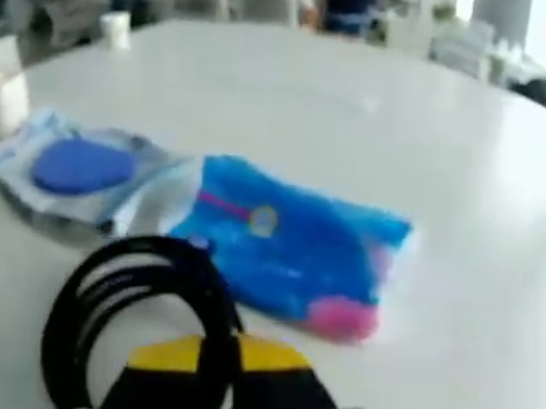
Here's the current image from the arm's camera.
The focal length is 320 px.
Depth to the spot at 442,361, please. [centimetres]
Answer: around 14.5 centimetres
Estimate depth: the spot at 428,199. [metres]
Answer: around 0.260 metres
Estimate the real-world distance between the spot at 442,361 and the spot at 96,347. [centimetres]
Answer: around 18.6 centimetres
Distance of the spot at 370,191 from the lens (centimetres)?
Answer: around 25.9 centimetres
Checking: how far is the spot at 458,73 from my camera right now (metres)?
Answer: around 0.767 metres
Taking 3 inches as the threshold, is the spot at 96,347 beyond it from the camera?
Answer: yes
